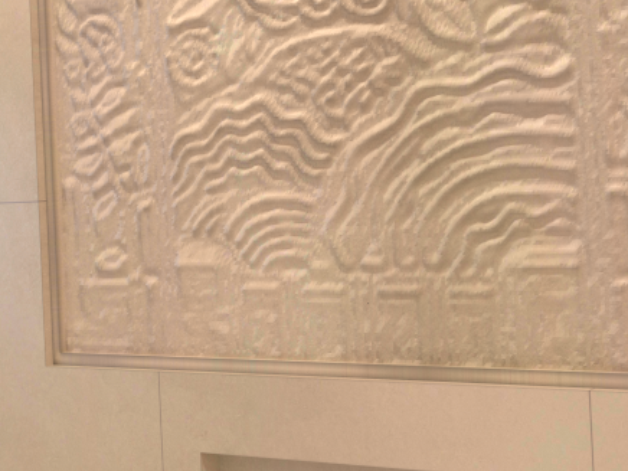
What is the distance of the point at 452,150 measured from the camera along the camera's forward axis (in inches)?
61.1

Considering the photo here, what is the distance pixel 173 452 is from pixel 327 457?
10.0 inches

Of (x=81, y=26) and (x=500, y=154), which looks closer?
(x=500, y=154)

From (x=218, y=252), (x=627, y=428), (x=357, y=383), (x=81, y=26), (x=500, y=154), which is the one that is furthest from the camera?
(x=81, y=26)

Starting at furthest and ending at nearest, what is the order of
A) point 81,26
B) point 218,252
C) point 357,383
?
1. point 81,26
2. point 218,252
3. point 357,383

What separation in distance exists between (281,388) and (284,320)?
0.09 meters

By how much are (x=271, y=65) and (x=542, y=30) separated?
0.39 m

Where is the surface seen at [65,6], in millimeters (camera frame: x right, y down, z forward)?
(-363, -338, 1911)

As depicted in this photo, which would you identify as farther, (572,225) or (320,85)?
(320,85)

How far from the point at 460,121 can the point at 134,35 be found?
1.76 ft

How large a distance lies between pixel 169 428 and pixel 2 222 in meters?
0.42

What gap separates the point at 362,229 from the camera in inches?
64.6

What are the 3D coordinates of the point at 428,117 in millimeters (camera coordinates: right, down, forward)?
(141, -146, 1573)

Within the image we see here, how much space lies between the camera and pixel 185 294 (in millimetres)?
1810

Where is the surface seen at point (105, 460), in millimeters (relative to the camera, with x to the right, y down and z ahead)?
(-291, 316, 1879)

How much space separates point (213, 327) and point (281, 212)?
20 centimetres

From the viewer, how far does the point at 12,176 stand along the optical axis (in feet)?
6.40

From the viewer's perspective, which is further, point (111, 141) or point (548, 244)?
point (111, 141)

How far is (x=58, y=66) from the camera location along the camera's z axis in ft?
6.30

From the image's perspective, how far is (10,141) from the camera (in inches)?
76.6

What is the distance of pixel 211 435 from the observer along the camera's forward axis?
1.77 meters

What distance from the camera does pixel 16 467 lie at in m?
1.98

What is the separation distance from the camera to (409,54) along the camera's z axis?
5.19ft
